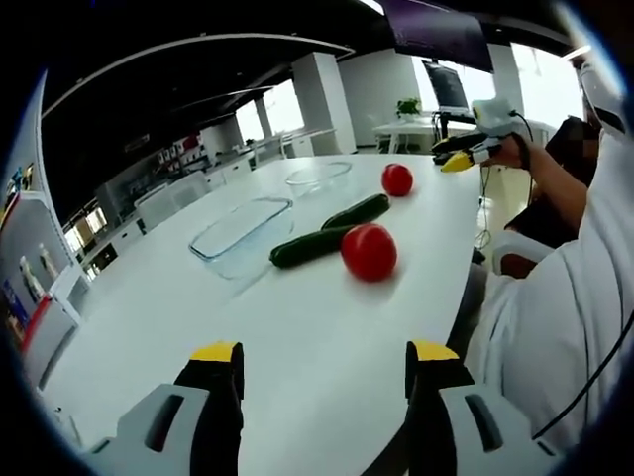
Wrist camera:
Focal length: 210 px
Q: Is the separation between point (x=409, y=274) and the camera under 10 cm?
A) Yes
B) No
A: B) No
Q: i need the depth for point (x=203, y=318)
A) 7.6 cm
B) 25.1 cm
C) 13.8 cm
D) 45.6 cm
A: B) 25.1 cm
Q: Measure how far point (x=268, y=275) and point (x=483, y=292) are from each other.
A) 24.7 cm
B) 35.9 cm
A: B) 35.9 cm
